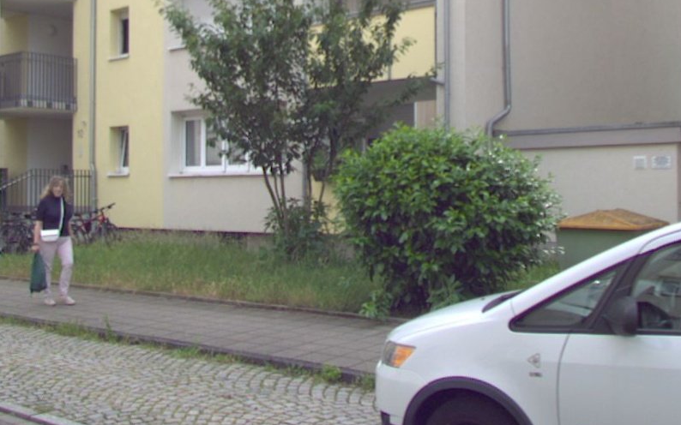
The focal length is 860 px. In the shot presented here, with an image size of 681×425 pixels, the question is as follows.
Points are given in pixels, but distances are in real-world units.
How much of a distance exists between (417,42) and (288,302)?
5567mm

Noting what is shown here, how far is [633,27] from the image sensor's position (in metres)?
20.5

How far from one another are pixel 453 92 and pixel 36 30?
526 inches

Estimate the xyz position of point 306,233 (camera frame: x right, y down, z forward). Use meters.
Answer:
(-0.51, 0.30, 12.62)

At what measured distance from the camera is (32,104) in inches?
790

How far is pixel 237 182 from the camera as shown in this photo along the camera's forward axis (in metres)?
17.5

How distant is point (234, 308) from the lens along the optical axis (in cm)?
1031

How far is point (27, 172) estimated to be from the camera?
73.8ft

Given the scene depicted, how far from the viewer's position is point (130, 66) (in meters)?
19.6

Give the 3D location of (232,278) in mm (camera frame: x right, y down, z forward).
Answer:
(-1439, 854, 11367)

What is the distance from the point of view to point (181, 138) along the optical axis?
19015 millimetres

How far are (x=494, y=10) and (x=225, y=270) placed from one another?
6.48 meters

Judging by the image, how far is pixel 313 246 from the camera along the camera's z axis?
41.7 feet

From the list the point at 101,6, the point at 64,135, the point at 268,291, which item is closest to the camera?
the point at 268,291

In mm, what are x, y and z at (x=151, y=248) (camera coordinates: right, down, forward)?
(-3536, 663, 15801)

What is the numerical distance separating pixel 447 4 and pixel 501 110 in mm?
2125

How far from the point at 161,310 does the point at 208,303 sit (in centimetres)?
65

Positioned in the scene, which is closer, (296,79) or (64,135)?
(296,79)

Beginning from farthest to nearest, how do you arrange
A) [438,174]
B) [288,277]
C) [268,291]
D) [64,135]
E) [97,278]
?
[64,135], [97,278], [288,277], [268,291], [438,174]

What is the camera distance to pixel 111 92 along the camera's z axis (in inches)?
792

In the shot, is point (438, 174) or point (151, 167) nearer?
point (438, 174)

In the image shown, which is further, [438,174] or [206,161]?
[206,161]

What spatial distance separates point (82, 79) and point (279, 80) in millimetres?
10362
